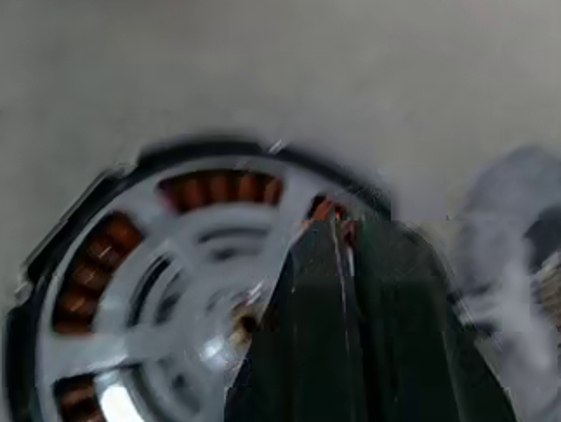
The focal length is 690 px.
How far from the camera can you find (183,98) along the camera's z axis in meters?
0.18

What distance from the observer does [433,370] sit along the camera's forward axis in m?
0.07

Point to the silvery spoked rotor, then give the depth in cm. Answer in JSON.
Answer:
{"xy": [179, 320], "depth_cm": 12.3}

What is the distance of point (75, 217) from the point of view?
143 mm

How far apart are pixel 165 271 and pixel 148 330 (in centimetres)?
1.2

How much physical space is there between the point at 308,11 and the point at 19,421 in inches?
5.64

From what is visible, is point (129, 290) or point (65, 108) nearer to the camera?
point (129, 290)

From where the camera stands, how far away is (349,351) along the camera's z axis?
0.232 feet

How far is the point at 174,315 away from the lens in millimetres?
123

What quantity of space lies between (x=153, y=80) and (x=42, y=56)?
30 mm

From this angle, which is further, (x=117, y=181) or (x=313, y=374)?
(x=117, y=181)

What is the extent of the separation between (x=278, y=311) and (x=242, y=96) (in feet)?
0.39

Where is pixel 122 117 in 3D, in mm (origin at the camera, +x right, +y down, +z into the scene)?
(-41, -24, 176)

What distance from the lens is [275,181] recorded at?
142 millimetres

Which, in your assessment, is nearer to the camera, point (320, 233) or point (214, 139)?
point (320, 233)

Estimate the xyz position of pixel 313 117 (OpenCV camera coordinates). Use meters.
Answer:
(0.009, -0.026, 0.191)

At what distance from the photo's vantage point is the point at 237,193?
0.473 feet

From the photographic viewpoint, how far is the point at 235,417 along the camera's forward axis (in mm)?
70
